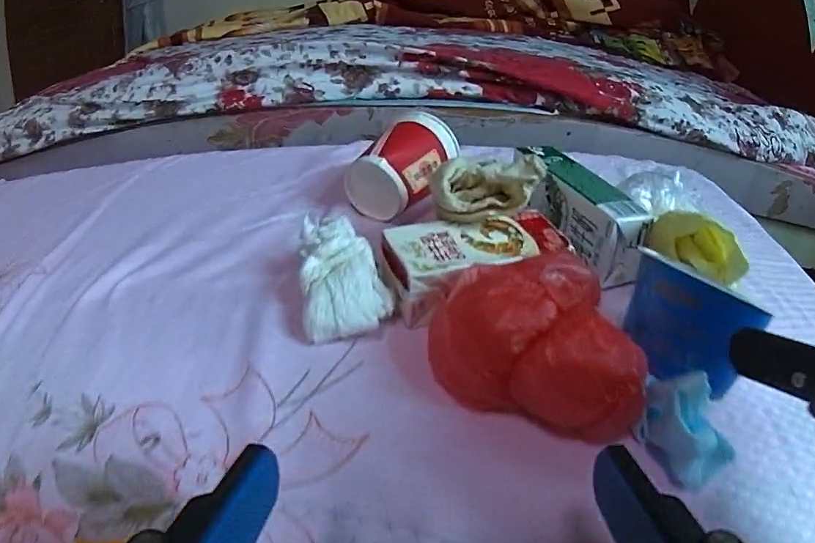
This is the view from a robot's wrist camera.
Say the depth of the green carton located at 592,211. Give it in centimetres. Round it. ~26 centimetres.
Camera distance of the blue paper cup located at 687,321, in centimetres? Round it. ~18 centimetres.
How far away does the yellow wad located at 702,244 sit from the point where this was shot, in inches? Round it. ~9 inches.
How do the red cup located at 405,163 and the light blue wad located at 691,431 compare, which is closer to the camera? The light blue wad.
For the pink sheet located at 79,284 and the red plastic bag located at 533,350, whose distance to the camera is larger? The pink sheet.
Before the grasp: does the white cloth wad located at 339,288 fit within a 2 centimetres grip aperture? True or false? False.
